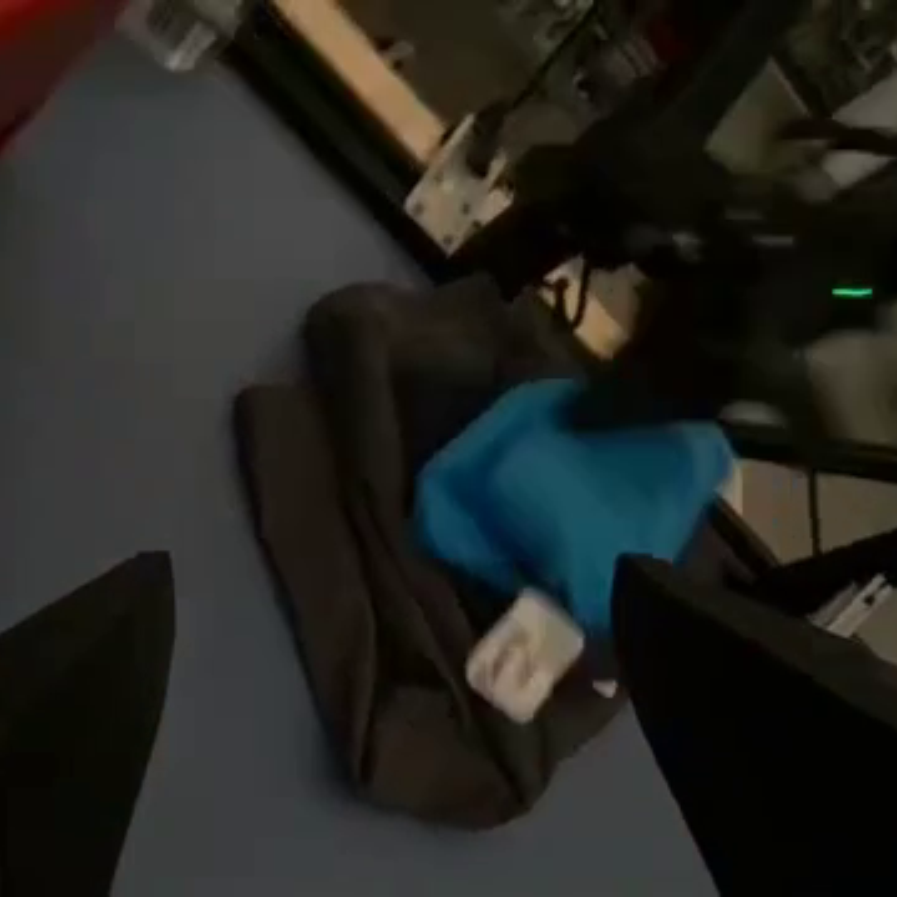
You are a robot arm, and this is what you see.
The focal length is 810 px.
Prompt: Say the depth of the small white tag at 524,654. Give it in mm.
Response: 370mm.

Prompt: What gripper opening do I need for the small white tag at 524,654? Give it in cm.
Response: 3.7cm.

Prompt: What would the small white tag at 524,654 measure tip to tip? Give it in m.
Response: 0.054m.

